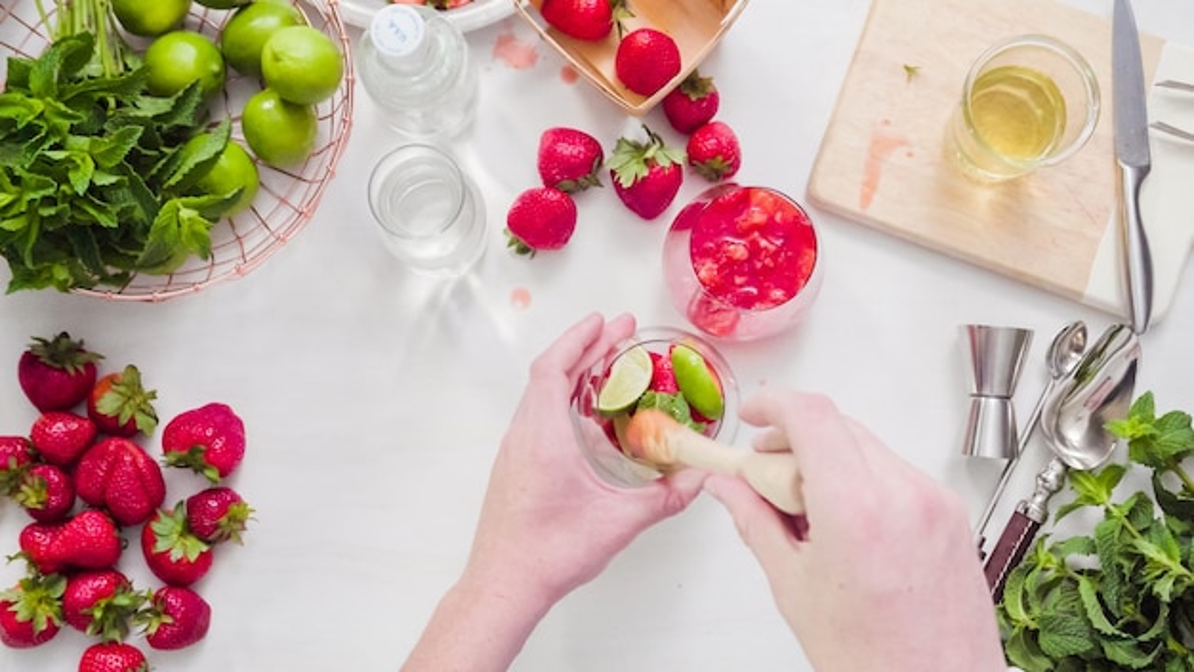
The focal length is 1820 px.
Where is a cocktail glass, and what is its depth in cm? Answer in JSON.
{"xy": [613, 422], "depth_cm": 89.8}
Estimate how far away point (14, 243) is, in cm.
90.0
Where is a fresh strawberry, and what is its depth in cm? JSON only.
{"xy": [73, 543], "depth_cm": 96.6}
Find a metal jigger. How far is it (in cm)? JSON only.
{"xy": [992, 388], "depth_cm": 98.3}
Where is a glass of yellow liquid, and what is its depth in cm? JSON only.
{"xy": [1023, 109], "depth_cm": 99.4}
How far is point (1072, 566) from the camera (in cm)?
98.8
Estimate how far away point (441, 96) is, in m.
0.978
